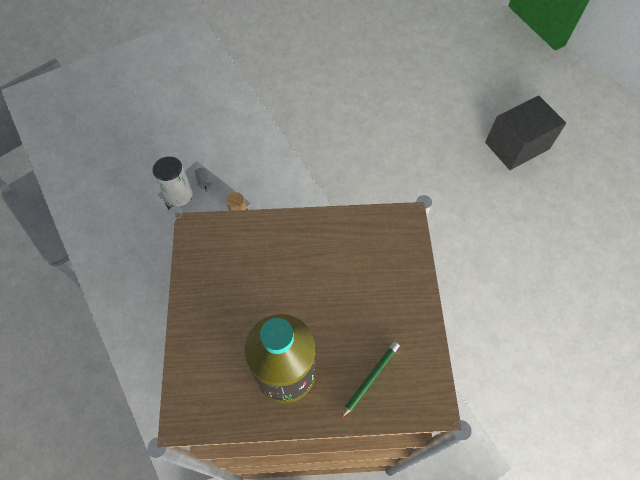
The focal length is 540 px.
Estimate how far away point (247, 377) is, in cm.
61.8
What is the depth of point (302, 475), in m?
1.176
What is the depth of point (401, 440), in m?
0.743
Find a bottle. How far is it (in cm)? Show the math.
Pixel: (281, 357)
Edges: (246, 360), (314, 357)
Size in the image = sqrt((314 - 246)^2 + (360 - 357)^2) = 68 px
Physical size ≈ 6.6 cm
Distance = focal length * physical size / size in the image = 540 * 6.6 / 68 = 52.4 cm
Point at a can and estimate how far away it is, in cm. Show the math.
Pixel: (172, 181)
Edges: (159, 186), (186, 176)
Size in the image = sqrt((186 - 159)^2 + (186 - 176)^2) = 29 px
Physical size ≈ 6.4 cm
Distance = focal length * physical size / size in the image = 540 * 6.4 / 29 = 119.2 cm
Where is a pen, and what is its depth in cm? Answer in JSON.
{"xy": [370, 378], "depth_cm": 61.0}
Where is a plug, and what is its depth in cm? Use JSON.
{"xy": [202, 178], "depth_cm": 129.8}
